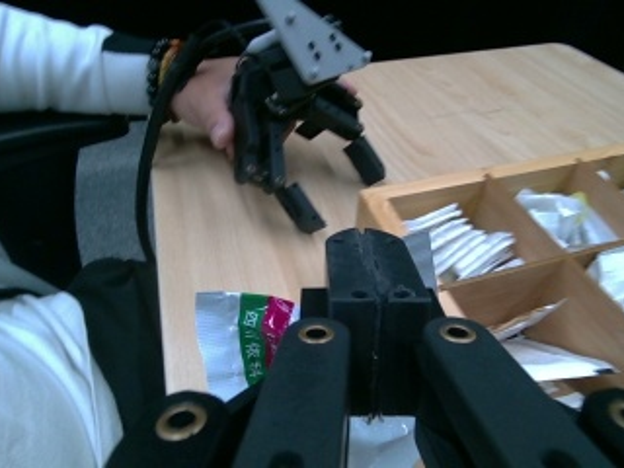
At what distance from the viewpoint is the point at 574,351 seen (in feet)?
0.686

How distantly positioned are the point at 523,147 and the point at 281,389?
0.430 metres

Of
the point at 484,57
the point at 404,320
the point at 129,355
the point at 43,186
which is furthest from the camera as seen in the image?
the point at 484,57

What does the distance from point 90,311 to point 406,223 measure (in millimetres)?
254

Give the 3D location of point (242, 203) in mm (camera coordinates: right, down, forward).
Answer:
(-56, -25, 350)

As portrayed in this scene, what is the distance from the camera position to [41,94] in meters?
0.344

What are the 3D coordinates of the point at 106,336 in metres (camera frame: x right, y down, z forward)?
(-0.151, 0.075, 0.316)

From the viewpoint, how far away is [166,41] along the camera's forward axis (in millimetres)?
353

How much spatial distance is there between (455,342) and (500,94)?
0.508 meters

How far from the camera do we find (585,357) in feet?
0.643

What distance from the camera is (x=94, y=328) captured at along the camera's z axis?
1.051 ft

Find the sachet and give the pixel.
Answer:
(240, 342)

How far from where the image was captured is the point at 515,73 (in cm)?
53.7

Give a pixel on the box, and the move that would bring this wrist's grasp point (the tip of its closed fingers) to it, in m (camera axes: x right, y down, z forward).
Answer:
(383, 199), offset (0.027, -0.026, 0.126)

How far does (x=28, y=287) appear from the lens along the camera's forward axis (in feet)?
1.235

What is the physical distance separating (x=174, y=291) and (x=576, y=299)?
0.236 m

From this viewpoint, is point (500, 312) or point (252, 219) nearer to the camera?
point (500, 312)

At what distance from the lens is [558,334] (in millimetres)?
217

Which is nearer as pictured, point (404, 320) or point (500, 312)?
point (404, 320)
